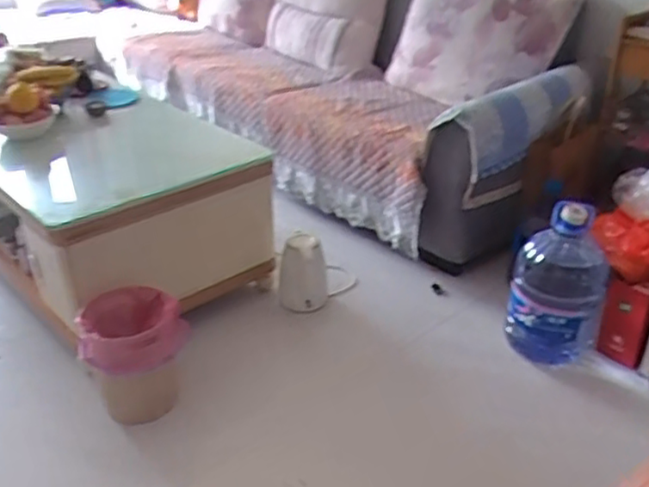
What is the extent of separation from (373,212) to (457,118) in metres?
0.510

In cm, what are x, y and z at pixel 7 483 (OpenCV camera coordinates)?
(-71.9, 54.3, 148.2)

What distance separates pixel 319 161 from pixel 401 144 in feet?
1.423

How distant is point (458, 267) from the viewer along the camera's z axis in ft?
7.699

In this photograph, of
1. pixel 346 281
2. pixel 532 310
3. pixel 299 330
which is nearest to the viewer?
pixel 532 310

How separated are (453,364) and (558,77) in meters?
1.126

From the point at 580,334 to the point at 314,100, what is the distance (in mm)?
1417

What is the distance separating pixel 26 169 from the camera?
230.0 centimetres

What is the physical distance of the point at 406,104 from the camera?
268.3cm

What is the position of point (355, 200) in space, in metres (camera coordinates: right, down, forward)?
(0.115, -0.160, 2.459)

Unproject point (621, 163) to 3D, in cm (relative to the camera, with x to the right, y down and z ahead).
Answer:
(111.7, -30.0, 246.3)

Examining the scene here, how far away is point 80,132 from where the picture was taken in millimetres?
2222

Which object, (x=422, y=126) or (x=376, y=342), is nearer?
(x=376, y=342)

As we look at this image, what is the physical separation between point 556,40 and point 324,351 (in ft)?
4.739

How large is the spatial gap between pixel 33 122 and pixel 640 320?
1916 millimetres

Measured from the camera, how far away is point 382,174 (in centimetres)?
231.9

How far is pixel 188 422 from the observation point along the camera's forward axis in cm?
165.5

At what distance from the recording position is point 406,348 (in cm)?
201.8

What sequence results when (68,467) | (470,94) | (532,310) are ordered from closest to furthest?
(68,467) < (532,310) < (470,94)

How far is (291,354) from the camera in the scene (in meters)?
1.945

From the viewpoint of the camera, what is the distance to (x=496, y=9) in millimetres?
2531

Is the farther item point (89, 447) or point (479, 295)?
point (479, 295)

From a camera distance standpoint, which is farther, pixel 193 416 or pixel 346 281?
pixel 346 281
